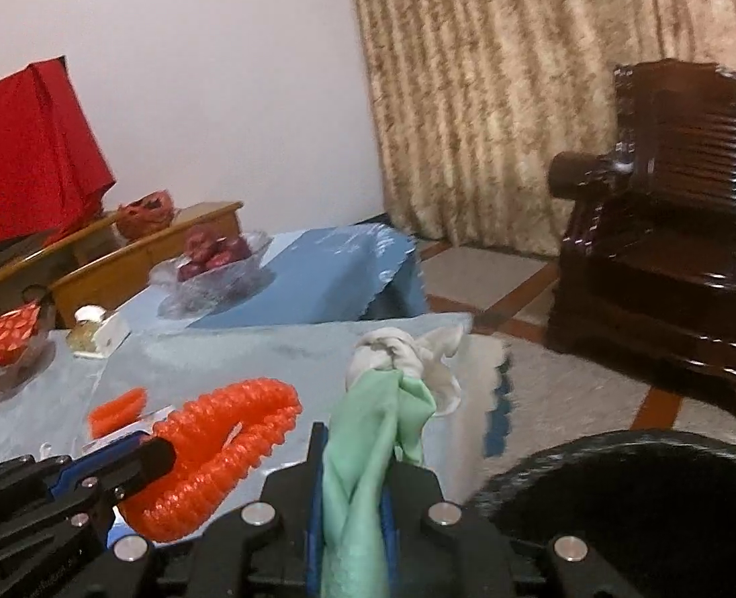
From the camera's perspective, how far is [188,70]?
64.37 inches

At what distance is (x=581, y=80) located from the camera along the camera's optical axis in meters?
1.485

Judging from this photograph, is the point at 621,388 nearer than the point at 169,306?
No

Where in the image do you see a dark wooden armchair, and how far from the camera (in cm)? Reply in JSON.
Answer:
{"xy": [679, 232], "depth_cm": 115.4}

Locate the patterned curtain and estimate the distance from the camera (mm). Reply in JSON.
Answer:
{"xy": [551, 51], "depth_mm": 1535}

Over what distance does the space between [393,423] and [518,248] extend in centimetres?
219.5

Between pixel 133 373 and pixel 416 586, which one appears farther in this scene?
pixel 133 373

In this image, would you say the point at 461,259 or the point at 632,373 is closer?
the point at 632,373

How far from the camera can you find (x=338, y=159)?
7.718 ft

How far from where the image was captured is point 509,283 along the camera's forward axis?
5.852 feet

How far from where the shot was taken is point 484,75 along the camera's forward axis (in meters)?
1.838

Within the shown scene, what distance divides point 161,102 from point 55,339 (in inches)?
52.02

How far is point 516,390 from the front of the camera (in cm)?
112.7

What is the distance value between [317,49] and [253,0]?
495mm

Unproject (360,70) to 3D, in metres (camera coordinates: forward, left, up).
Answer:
(2.313, 0.035, 1.448)

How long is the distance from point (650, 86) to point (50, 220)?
88.50 inches

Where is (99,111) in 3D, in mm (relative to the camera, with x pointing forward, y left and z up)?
(1391, 1160, 862)

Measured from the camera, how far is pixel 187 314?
29.49 inches

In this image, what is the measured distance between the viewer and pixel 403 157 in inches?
95.77
